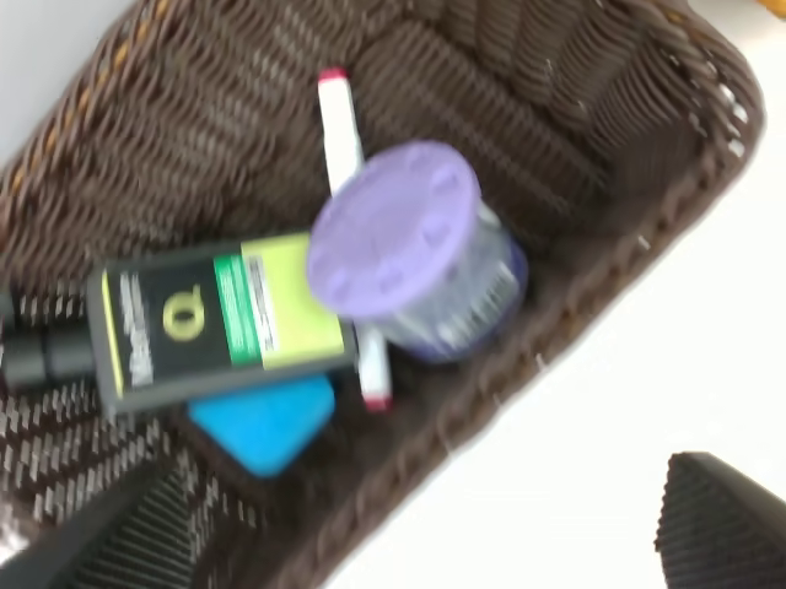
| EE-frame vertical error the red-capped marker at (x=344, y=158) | Up 7 millimeters |
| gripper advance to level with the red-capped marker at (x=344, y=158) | 212 millimeters |
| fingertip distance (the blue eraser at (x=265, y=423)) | 193 millimeters |
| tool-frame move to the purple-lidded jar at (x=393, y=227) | Left 4 millimeters, then up 0 millimeters, then forward 137 millimeters |
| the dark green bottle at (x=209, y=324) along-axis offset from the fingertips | 151 millimeters |
